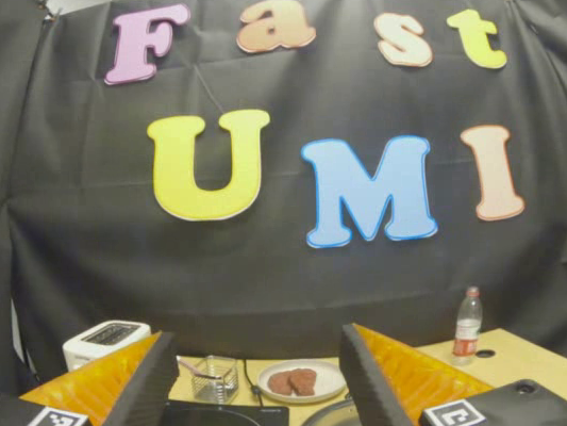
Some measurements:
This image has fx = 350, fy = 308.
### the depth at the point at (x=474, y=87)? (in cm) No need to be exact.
98 cm

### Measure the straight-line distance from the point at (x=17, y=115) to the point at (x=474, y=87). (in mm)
1625 mm

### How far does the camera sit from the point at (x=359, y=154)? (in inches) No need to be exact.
38 in

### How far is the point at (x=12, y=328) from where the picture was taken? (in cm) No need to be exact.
75 cm

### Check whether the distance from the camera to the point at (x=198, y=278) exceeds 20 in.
Yep

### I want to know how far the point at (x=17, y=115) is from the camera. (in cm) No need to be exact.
89 cm

